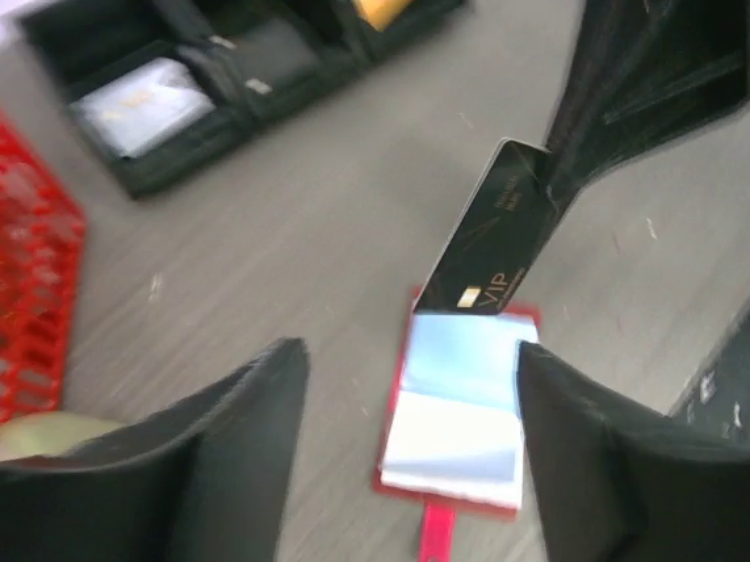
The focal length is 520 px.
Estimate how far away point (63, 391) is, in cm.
39.2
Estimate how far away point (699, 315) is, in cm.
41.2
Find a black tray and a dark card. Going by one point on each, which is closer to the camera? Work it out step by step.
Black tray: pixel (103, 30), depth ≈ 46.9 cm
Dark card: pixel (508, 219), depth ≈ 21.3 cm
Compare the depths: 21.3 < 46.9
Closer to the camera: dark card
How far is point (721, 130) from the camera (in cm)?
47.5
